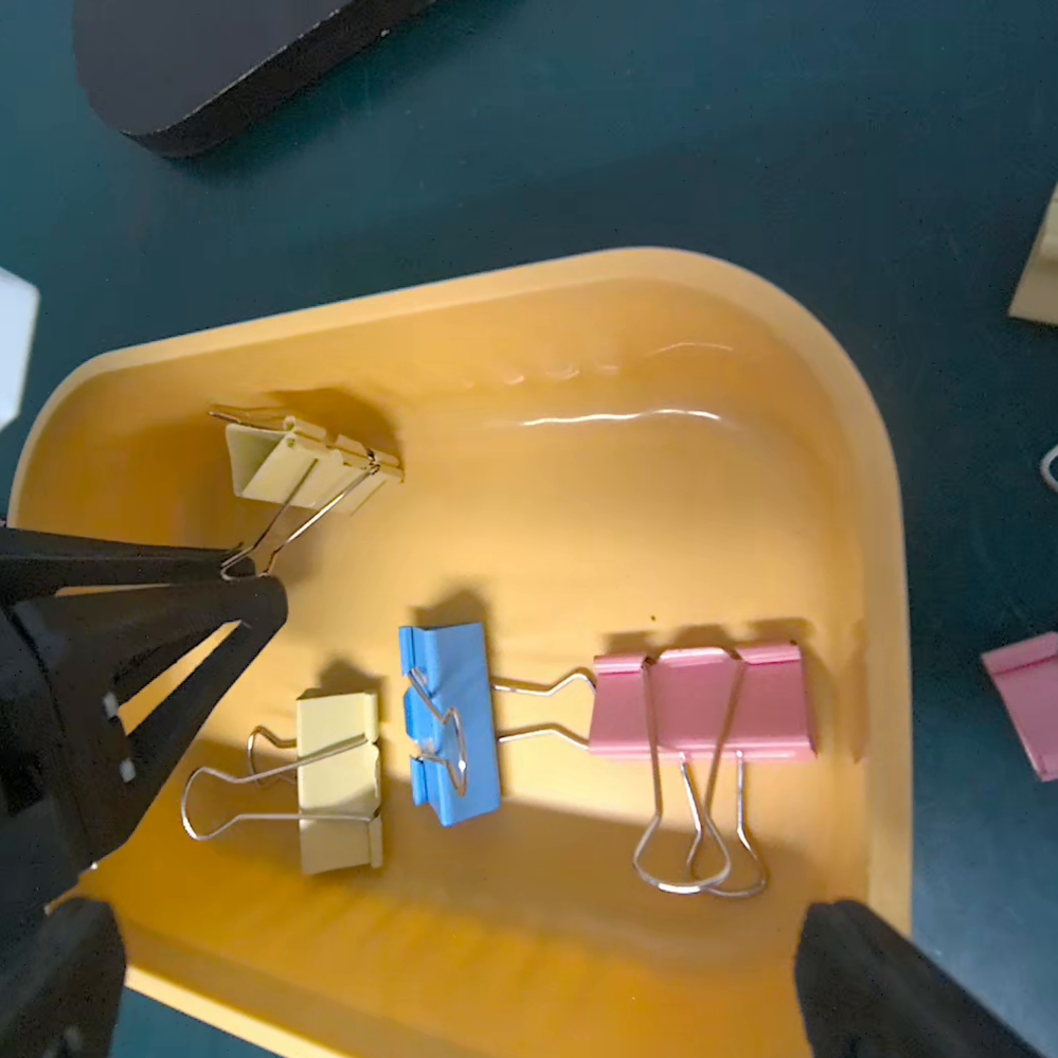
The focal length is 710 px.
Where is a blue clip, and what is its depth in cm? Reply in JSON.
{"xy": [448, 715], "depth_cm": 21.2}
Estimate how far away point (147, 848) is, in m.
0.25
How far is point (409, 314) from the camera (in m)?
0.17
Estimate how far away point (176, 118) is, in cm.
27.9
